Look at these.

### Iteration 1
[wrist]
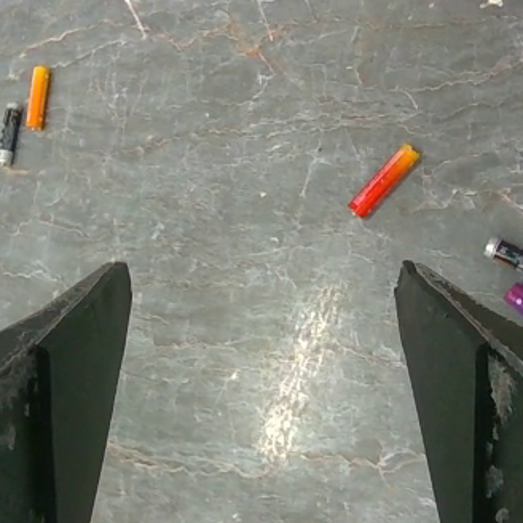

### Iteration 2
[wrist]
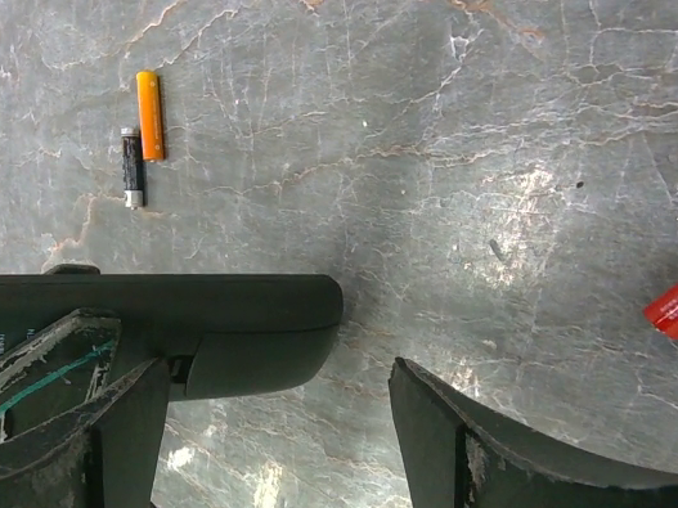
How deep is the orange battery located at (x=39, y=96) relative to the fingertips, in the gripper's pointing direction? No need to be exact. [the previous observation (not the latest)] Something like 235 millimetres.
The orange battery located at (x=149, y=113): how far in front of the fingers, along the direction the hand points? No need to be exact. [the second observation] That'd be 155 millimetres.
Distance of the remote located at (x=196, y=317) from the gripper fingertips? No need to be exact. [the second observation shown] approx 29 millimetres
